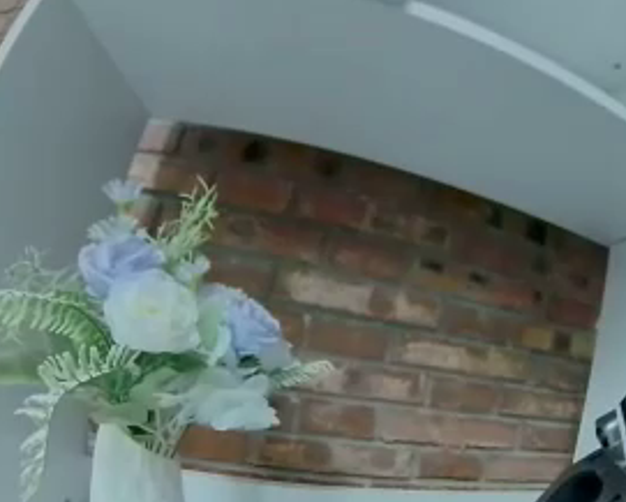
Which is the closer of the two, the surface at [222, 382] or the surface at [414, 209]?
Answer: the surface at [222, 382]
What's the as-the-crow-flies distance from the surface at [467, 459] to the surface at [329, 248]? Use cm. No need to be exact.
Answer: about 38cm
camera to the surface at [278, 396] distance pls
Use cm. No need to be exact.
Answer: about 47cm
I'm trying to tell which is farther from the camera, the surface at [276, 438] or the surface at [206, 288].
Answer: the surface at [276, 438]
From where this photo was taken, how far away is the surface at [329, 248]? Use cm. No need to be exact.
Answer: about 51cm
Give the depth of the surface at [467, 459] relative to the camera. Use cm. No need to be exact.
Answer: about 43cm
